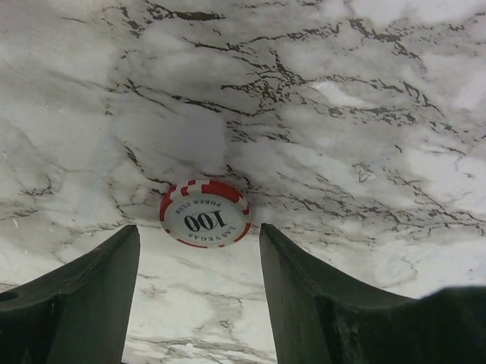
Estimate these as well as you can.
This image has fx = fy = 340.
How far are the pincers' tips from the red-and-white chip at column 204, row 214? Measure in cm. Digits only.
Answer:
1.0
